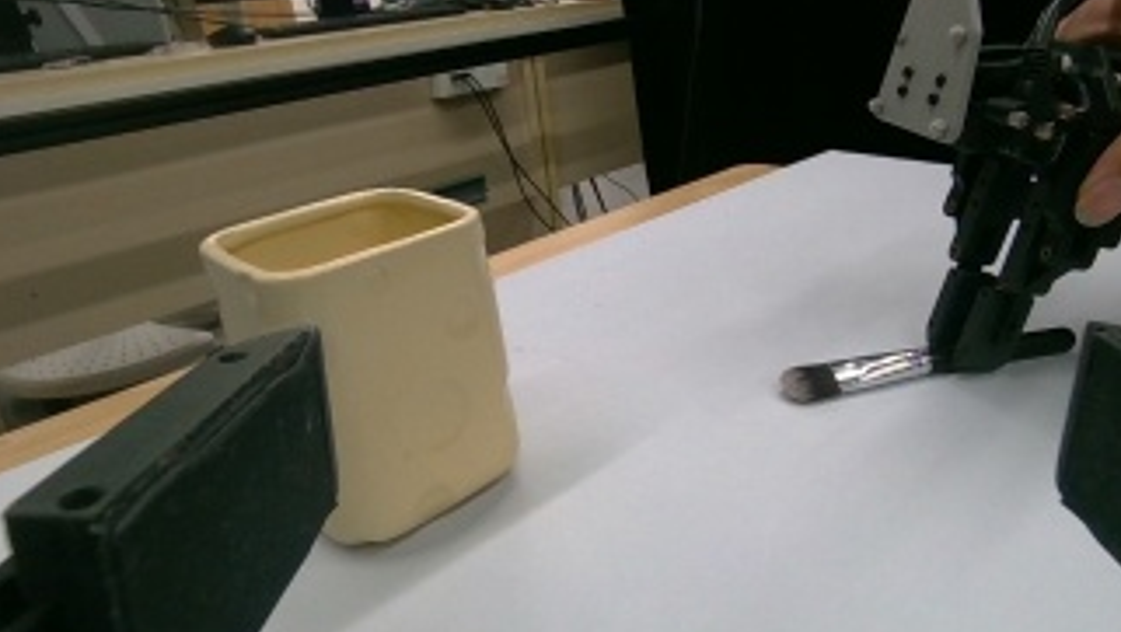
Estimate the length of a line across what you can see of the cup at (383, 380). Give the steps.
True size ~ 13.2 cm
Edge pixels: (330, 200), (426, 521)
Apparent size = sqrt((426 - 330)**2 + (521 - 200)**2) = 335 px
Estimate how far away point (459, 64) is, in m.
1.280
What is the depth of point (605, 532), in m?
0.273
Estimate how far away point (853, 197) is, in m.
0.603
